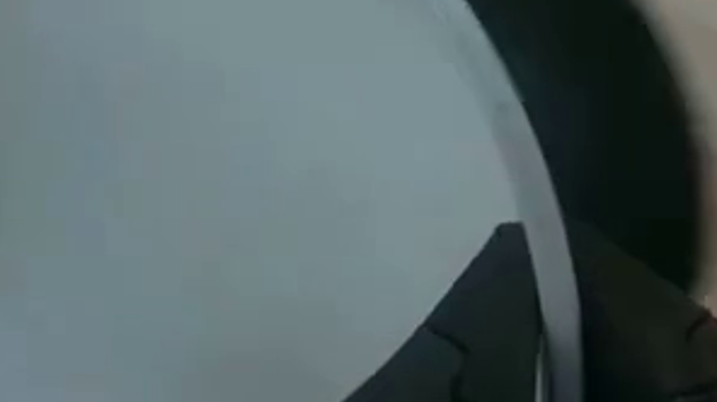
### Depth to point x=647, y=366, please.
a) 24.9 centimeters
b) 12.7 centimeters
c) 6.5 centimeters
c

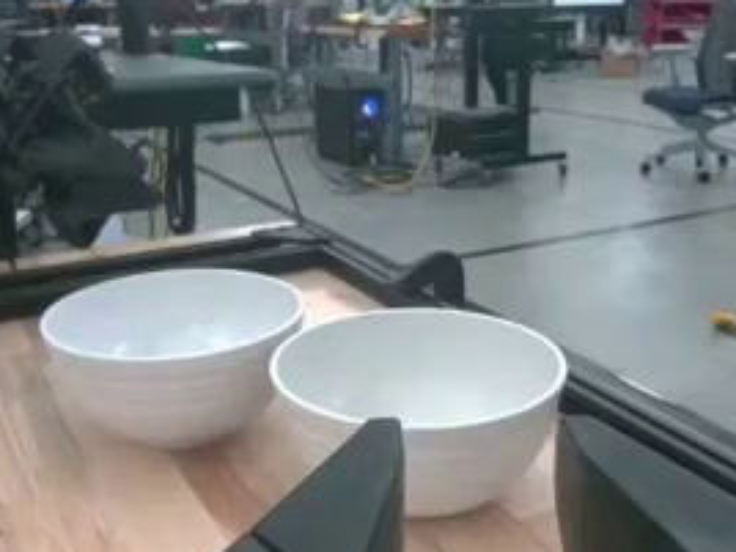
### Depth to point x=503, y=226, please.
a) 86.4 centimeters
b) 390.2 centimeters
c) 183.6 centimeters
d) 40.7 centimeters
b

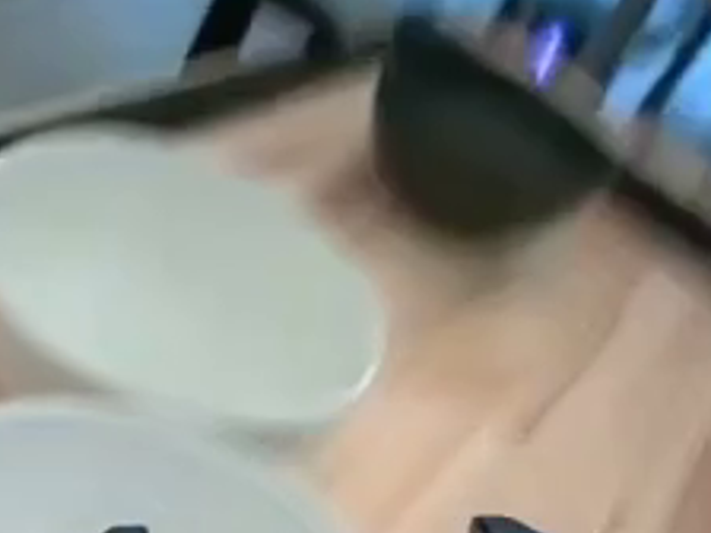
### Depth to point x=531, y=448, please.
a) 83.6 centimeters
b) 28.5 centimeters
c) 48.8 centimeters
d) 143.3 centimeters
c

